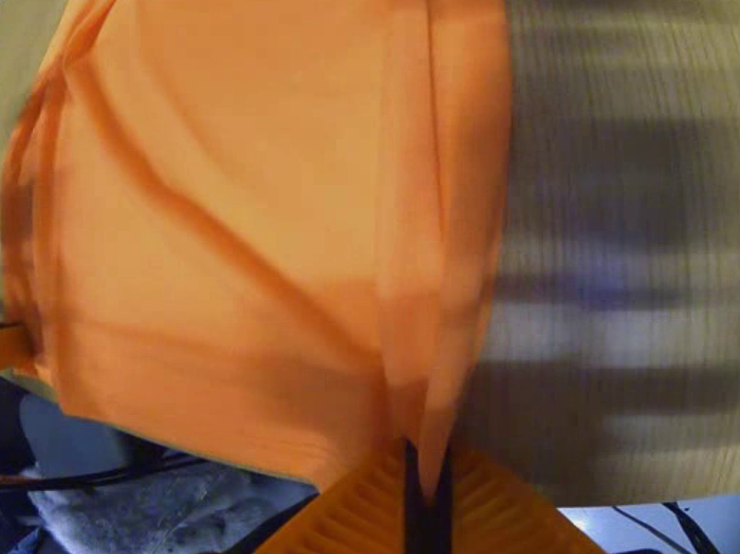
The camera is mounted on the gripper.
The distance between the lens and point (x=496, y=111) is 0.13 m.
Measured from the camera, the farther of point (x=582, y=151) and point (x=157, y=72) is point (x=157, y=72).
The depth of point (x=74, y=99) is 0.21 m.
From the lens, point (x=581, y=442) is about 0.13 m away.
